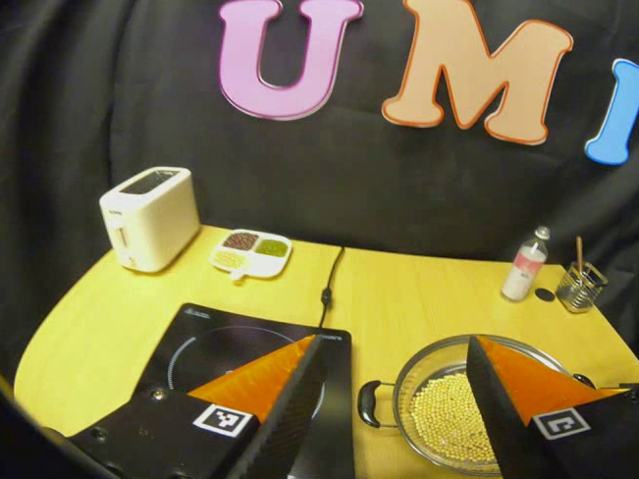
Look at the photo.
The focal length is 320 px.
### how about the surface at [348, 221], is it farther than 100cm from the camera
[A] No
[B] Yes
A

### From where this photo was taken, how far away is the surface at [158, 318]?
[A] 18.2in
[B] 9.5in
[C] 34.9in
A

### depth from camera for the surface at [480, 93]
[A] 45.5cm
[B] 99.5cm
A

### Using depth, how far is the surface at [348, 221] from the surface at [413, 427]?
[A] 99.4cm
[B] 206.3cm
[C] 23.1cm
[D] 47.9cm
D

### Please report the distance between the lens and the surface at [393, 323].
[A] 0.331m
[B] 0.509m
B

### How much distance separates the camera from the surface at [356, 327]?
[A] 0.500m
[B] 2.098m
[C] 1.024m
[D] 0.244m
A

